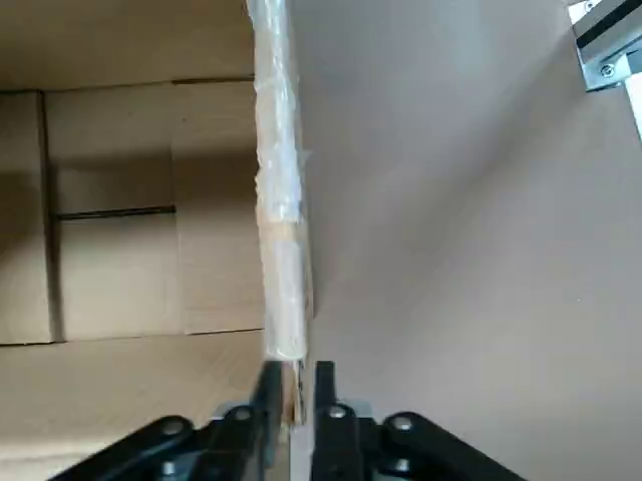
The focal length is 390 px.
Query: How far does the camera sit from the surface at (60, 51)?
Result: approximately 0.297 m
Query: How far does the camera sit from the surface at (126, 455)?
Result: approximately 0.092 m
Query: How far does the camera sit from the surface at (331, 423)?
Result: approximately 0.103 m
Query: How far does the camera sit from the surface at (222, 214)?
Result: approximately 0.356 m
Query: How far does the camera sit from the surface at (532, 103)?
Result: approximately 0.359 m
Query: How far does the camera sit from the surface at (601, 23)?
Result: approximately 0.327 m
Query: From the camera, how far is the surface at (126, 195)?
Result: approximately 0.356 m
